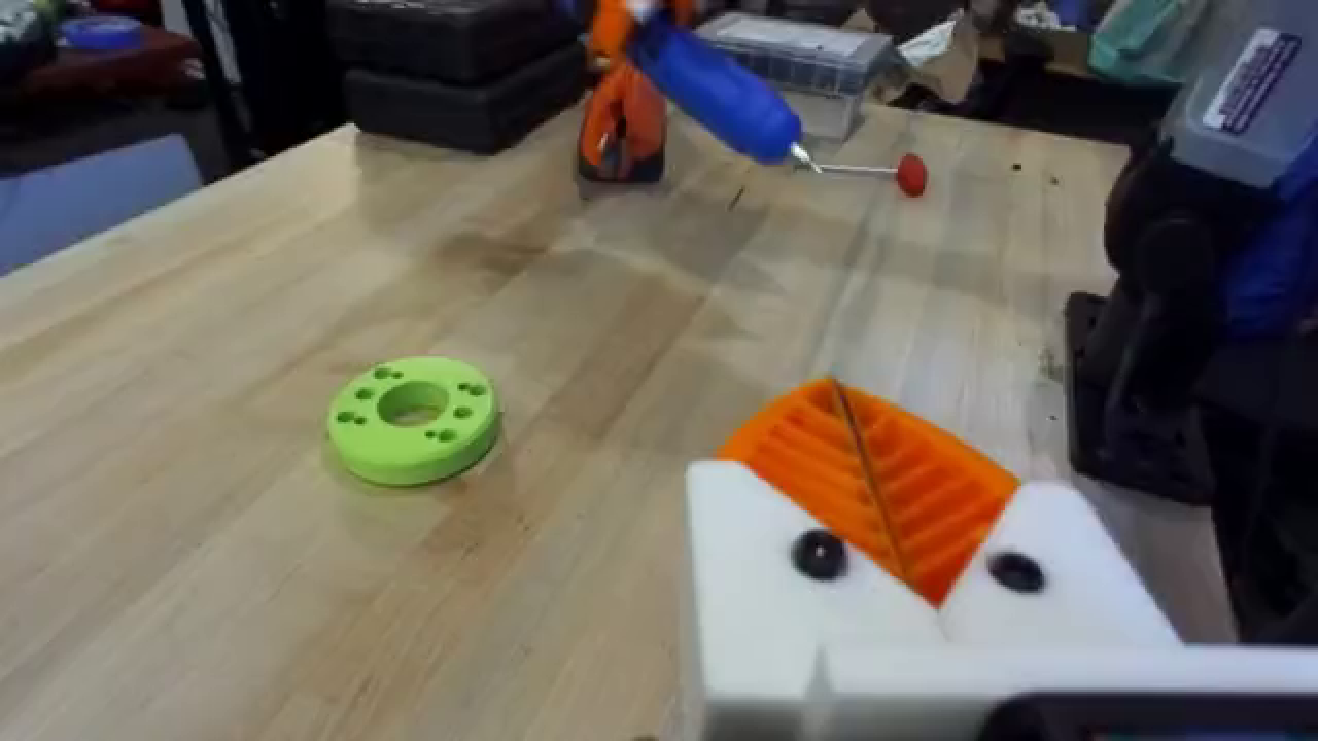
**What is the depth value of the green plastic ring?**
0.421 m

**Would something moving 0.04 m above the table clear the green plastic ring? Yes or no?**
yes

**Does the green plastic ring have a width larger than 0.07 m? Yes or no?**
yes

